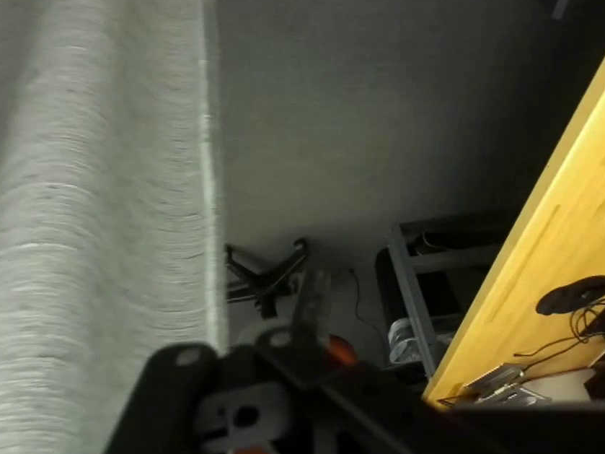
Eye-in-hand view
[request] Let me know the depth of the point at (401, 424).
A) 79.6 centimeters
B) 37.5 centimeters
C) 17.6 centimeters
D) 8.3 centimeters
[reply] D
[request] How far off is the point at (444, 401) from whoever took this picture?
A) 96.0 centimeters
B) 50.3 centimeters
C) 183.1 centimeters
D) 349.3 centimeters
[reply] C
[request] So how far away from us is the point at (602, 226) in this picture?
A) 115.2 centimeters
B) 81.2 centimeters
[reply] A
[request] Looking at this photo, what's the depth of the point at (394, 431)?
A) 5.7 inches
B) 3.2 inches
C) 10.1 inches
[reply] B
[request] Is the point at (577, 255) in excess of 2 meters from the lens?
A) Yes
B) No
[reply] B
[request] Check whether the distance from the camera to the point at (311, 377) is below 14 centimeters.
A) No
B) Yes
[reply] B
